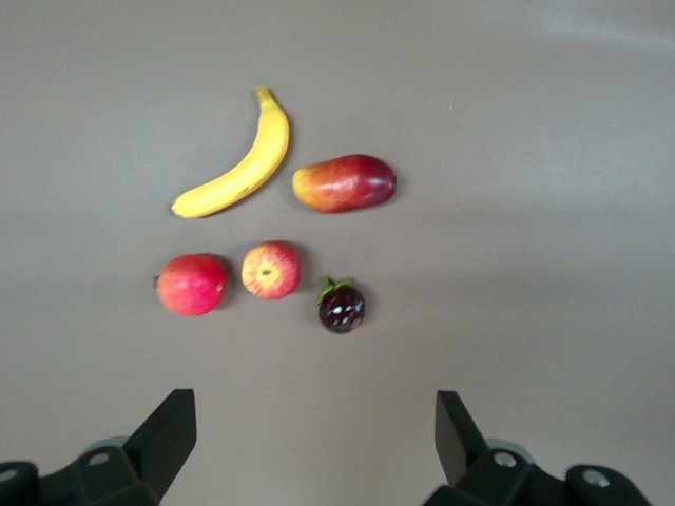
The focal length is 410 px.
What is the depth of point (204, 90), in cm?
50.9
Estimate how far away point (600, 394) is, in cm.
54.8
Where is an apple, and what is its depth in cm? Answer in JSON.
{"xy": [271, 269], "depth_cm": 47.7}
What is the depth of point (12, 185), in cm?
53.7
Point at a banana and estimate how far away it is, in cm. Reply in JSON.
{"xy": [236, 169], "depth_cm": 49.5}
